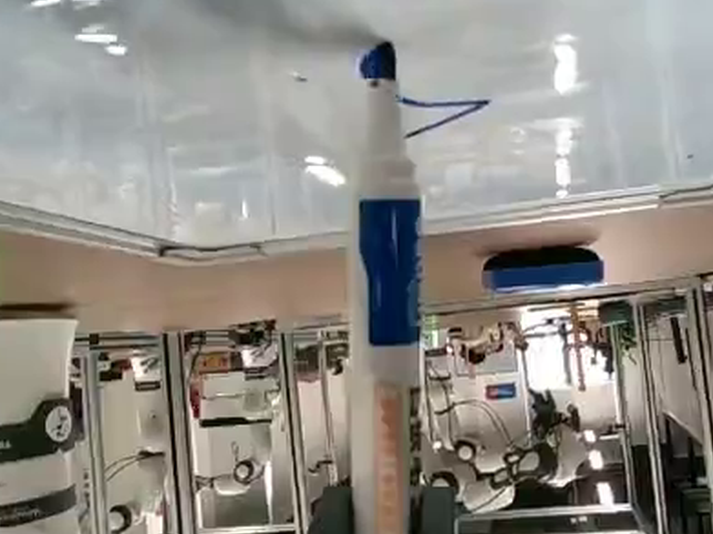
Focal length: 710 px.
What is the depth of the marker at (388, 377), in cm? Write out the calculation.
Real size ≈ 1.3 cm
Endpoints: (349, 377), (419, 378)
Size in the image = sqrt((419 - 349)^2 + (378 - 377)^2) = 70 px
Depth = focal length * real size / size in the image = 710 * 1.3 / 70 = 13.2 cm
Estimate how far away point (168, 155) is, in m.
0.209
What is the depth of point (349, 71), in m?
0.160
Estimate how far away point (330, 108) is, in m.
0.184
